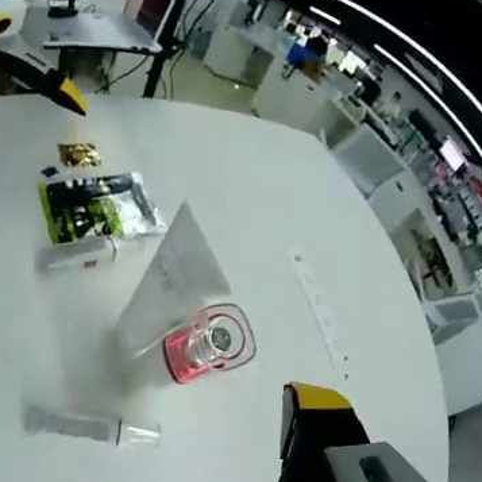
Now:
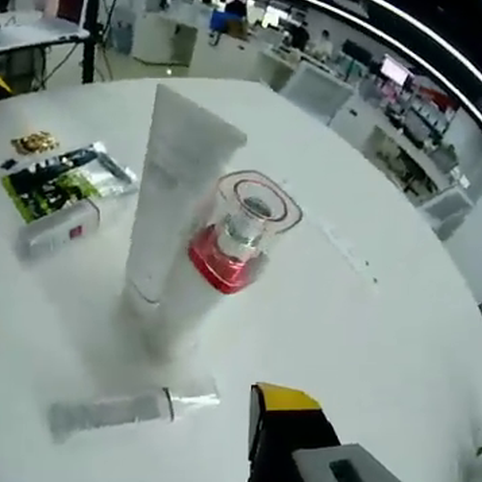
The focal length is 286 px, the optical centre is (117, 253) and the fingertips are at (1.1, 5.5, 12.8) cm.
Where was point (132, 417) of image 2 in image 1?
[87, 435]
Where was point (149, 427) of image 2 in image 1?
[98, 446]
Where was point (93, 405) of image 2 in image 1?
[60, 416]
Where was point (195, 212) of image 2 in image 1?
[178, 315]
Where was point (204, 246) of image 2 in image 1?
[173, 346]
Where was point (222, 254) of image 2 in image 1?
[184, 357]
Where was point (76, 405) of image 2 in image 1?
[47, 411]
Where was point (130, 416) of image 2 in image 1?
[85, 433]
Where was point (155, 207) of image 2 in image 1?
[153, 295]
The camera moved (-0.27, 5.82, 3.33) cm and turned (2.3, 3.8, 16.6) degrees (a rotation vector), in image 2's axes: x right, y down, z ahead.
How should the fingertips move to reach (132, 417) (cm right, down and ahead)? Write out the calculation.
Same point in image 1: (87, 435)
Lens distortion: too large to triangulate
Depth: about 17.4 cm
Right of the camera: about 1.1 cm
Down from the camera: about 11.4 cm
Offset = (right, down, depth) - fingertips = (1.1, 11.4, 17.4) - (1.1, 5.5, 12.8) = (0.0, 5.9, 4.6) cm
Between the fingers? no
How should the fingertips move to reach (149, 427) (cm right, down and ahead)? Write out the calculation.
Same point in image 1: (98, 446)
Lens distortion: too large to triangulate
Depth: about 19.4 cm
Right of the camera: about 2.6 cm
Down from the camera: about 13.8 cm
Offset = (right, down, depth) - fingertips = (2.6, 13.8, 19.4) - (1.1, 5.5, 12.8) = (1.5, 8.3, 6.6) cm
Between the fingers? no
